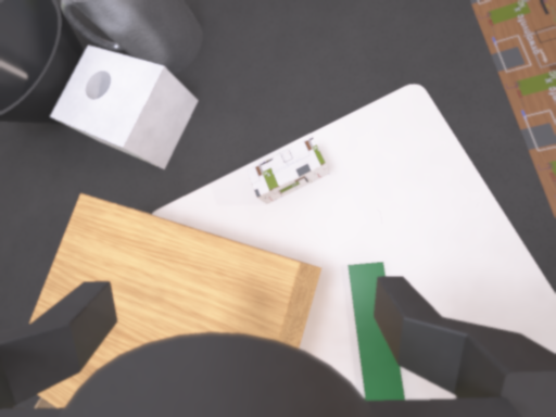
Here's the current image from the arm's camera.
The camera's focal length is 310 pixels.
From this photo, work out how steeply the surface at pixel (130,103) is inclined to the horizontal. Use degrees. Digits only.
0
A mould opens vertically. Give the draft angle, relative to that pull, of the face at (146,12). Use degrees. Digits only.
0
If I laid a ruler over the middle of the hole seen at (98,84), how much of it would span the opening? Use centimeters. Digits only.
3.4
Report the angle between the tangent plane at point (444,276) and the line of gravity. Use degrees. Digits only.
90
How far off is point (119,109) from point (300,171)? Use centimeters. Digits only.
19.3
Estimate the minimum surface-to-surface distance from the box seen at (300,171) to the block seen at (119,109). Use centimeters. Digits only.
11.4
